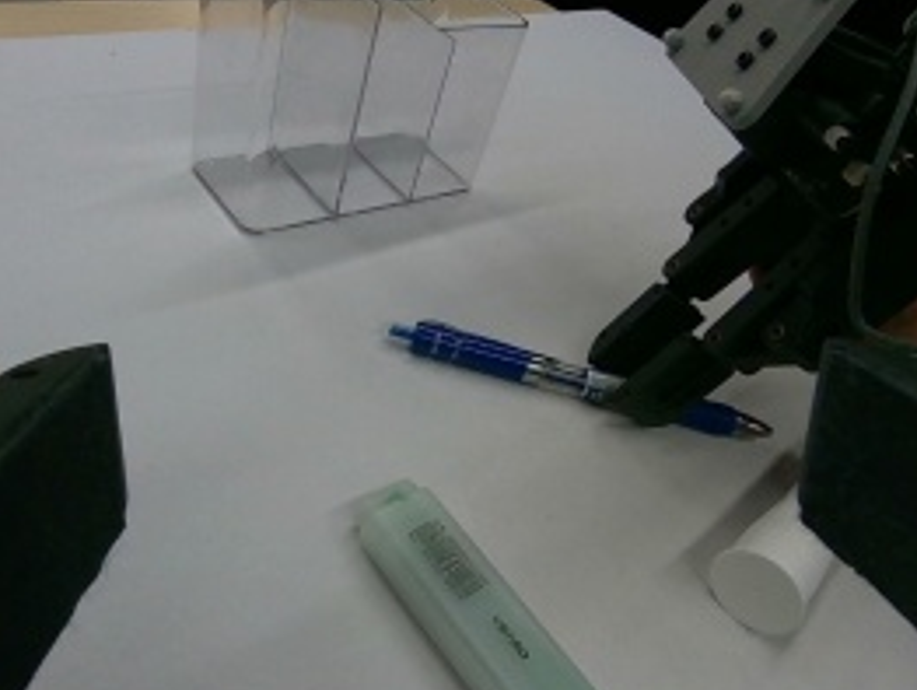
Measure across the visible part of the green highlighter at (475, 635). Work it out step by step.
True size ≈ 2.3 cm
Edge pixels: (448, 658), (518, 600)
Size in the image = √((518 − 448)² + (658 − 600)²) = 91 px
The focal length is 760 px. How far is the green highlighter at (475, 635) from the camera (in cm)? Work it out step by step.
Depth = focal length × true size / size in the image = 760 × 2.3 / 91 = 19.2 cm
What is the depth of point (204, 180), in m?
0.331
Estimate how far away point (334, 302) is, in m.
0.294
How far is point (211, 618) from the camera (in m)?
0.191
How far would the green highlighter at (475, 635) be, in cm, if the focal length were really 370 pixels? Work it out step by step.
Depth = focal length × true size / size in the image = 370 × 2.3 / 91 = 9.4 cm
